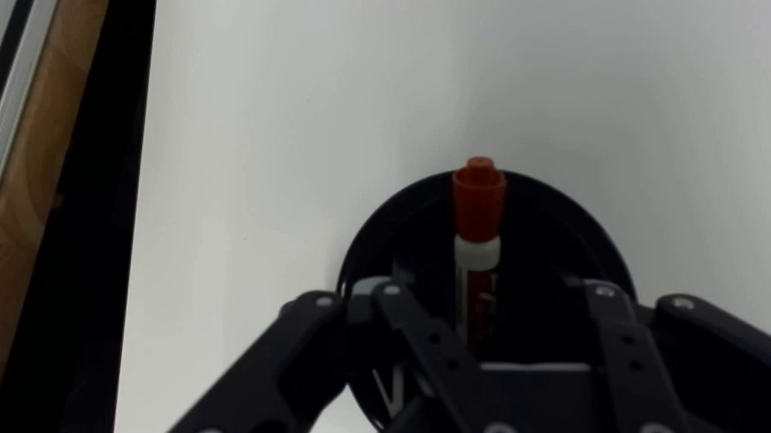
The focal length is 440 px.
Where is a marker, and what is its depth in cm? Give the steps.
Pixel: (477, 179)
Edges: (455, 256), (500, 256)
Size in the image = 500 - 455 = 45 px
Physical size ≈ 1.5 cm
Depth = focal length · physical size / size in the image = 440 · 1.5 / 45 = 14.7 cm
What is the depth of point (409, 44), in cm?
29.4
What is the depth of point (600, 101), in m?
0.271
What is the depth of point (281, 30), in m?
0.307
